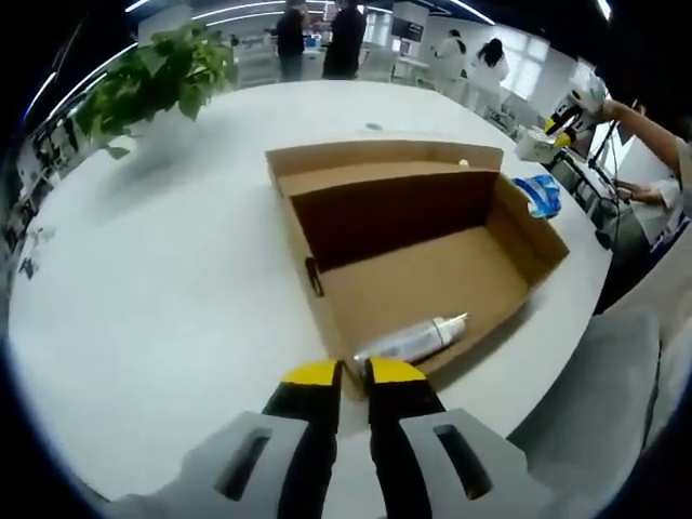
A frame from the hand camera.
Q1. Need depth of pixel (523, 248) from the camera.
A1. From the lens, pixel (523, 248) is about 257 millimeters away.

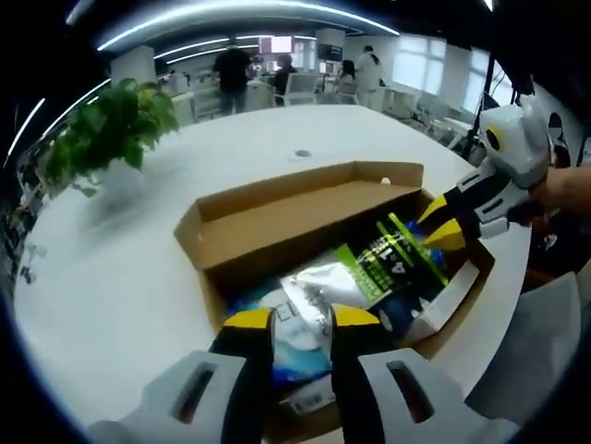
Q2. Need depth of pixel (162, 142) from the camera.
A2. From the lens, pixel (162, 142) is about 620 millimeters away.

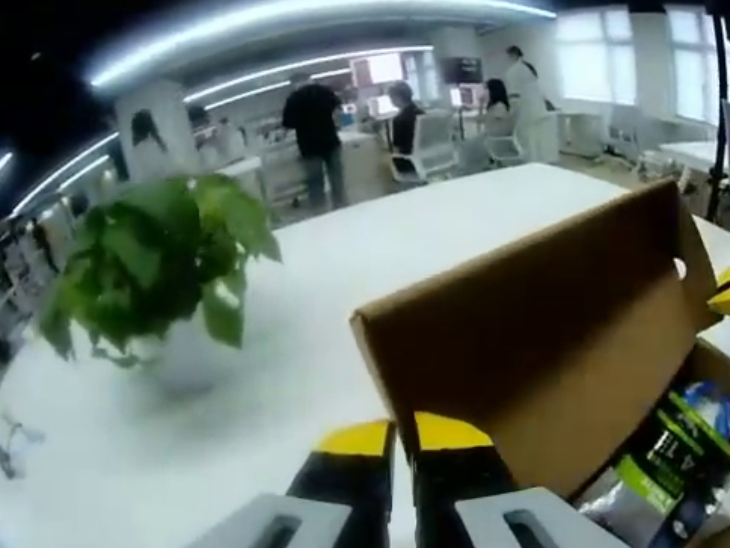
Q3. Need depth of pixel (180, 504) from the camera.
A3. From the lens, pixel (180, 504) is about 246 millimeters away.

